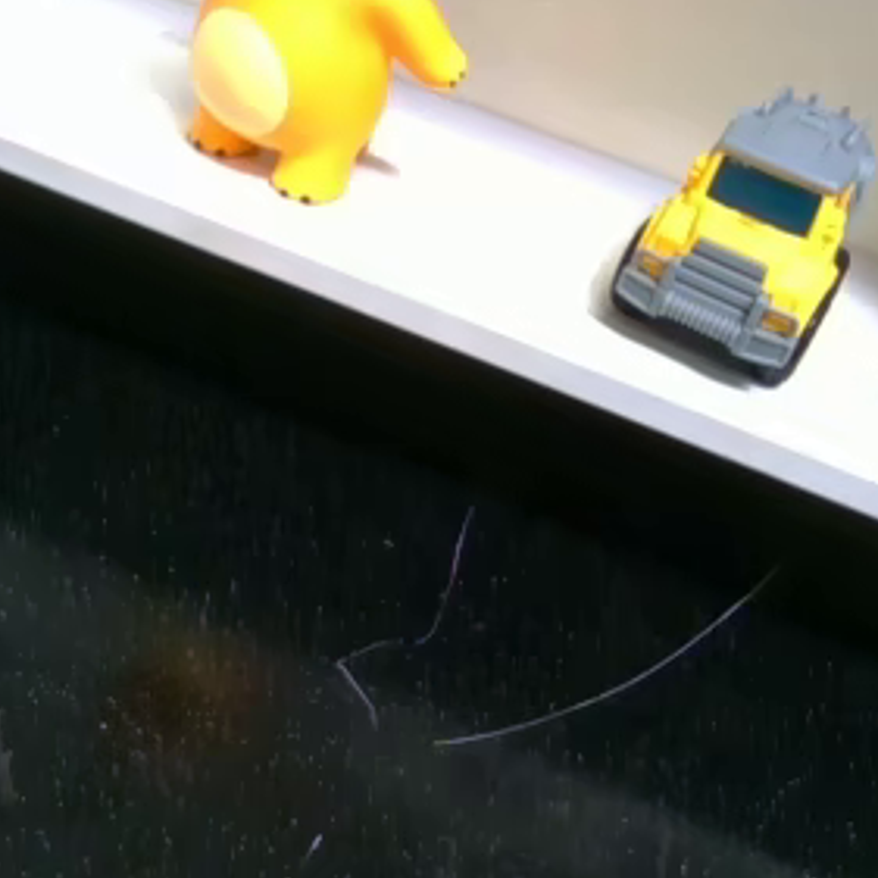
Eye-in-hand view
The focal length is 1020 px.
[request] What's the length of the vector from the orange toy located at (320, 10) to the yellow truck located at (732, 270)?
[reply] 14.5 cm
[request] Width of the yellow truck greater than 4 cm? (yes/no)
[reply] Yes
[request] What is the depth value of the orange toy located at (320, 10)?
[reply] 30.4 cm
